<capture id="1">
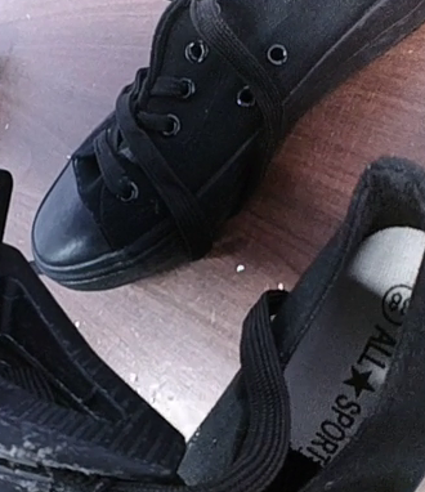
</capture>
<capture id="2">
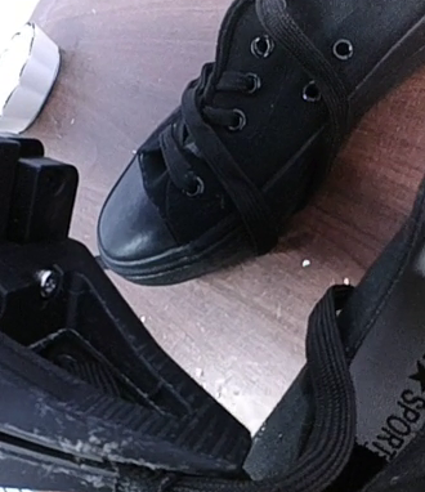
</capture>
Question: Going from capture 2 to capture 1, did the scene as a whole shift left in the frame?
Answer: Yes.

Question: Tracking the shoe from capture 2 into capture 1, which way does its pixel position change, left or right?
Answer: Left.

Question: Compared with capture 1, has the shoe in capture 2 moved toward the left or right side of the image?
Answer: Right.

